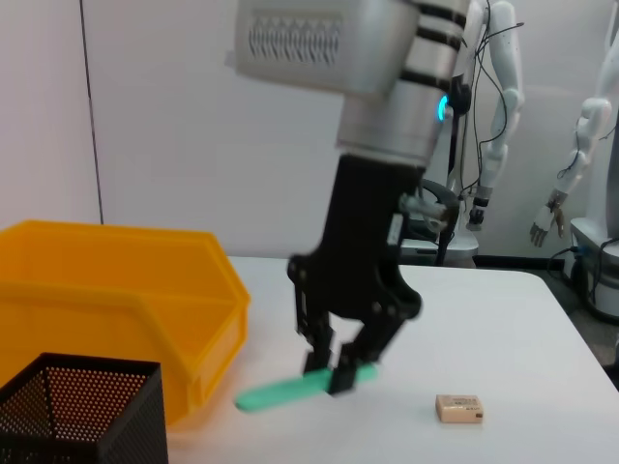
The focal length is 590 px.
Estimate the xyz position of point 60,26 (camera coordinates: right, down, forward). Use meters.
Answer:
(-0.284, -0.244, 0.697)

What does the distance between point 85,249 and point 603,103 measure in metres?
2.197

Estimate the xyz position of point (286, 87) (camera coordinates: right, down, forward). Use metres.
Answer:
(-0.021, -0.186, 0.747)

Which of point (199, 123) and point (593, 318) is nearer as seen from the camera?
point (199, 123)

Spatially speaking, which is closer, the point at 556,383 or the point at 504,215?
the point at 556,383

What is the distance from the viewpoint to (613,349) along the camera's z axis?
7.139ft

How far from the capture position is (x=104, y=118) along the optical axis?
2.545 feet

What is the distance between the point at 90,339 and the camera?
1.365ft

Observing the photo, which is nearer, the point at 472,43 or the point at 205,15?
the point at 205,15

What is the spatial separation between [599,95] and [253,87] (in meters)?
1.955

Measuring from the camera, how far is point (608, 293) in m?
2.368

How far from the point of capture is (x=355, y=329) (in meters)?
0.603

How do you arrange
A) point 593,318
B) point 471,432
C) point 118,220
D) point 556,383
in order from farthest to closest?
point 593,318 > point 118,220 > point 556,383 > point 471,432

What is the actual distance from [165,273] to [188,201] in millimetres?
293

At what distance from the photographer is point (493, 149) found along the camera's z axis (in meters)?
2.250

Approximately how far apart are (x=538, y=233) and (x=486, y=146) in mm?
440

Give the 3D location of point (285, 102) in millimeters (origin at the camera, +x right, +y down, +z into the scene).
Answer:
(-22, -168, 752)

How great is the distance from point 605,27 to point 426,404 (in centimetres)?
242.5

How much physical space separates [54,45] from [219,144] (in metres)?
0.221

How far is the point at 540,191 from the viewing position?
2650 millimetres

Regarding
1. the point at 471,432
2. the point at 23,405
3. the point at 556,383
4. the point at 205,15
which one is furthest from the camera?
the point at 205,15

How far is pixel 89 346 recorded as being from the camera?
418 mm

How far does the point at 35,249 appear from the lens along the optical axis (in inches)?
21.42
